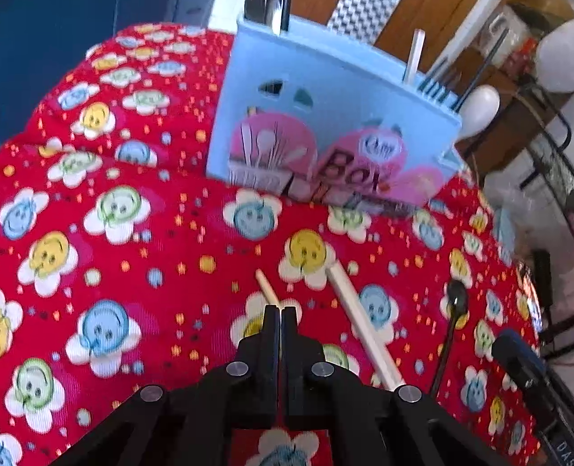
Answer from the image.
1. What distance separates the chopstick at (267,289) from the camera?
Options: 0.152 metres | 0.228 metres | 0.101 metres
0.152 metres
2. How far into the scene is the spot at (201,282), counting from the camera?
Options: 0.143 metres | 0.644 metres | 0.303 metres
0.143 metres
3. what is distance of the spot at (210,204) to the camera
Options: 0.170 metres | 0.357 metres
0.170 metres
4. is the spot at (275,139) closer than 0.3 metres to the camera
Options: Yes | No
Yes
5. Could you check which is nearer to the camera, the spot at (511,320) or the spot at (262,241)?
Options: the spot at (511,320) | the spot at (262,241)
the spot at (262,241)
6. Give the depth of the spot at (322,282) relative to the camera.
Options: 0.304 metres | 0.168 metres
0.168 metres
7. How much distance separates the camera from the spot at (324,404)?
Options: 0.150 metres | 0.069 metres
0.069 metres
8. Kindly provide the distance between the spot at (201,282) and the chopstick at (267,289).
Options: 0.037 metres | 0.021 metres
0.037 metres
